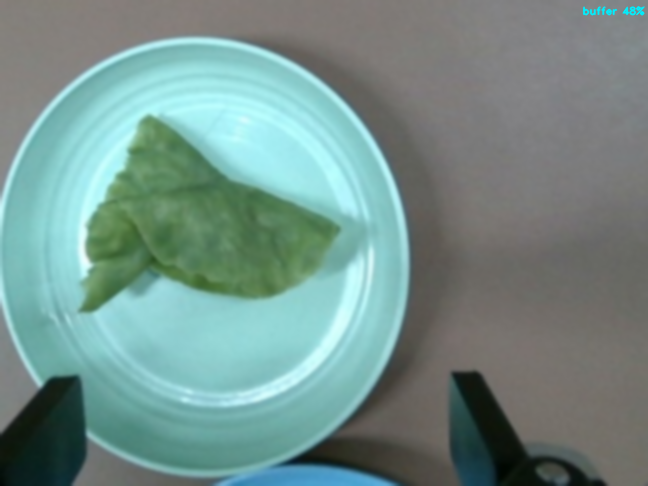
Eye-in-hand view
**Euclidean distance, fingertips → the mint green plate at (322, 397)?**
4.7 in

